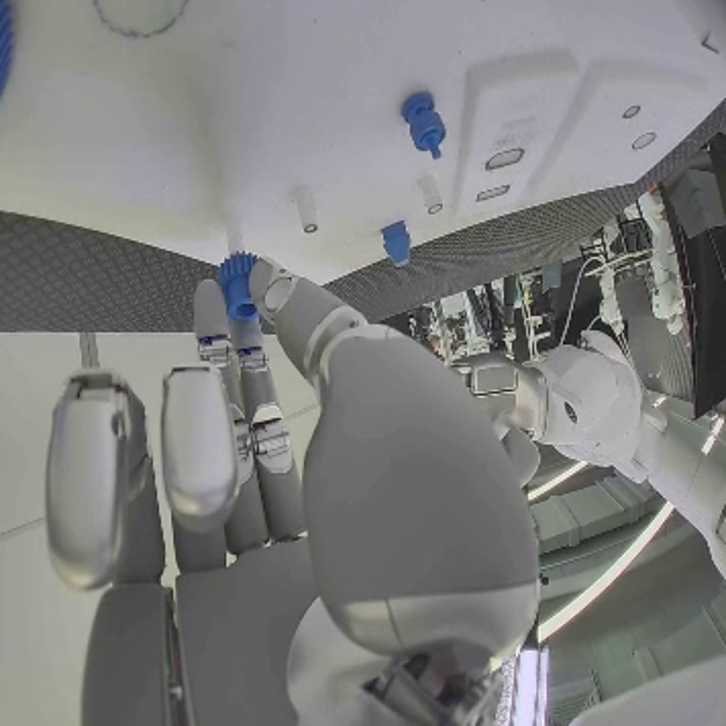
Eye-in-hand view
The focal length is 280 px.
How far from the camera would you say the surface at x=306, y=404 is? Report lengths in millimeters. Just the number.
1177
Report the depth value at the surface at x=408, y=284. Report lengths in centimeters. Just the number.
42.0
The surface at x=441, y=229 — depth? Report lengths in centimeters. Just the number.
23.8
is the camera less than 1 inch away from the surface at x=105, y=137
no
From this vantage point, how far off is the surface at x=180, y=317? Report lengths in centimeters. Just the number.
23.1
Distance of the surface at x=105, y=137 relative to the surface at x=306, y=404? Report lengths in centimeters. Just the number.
115.6
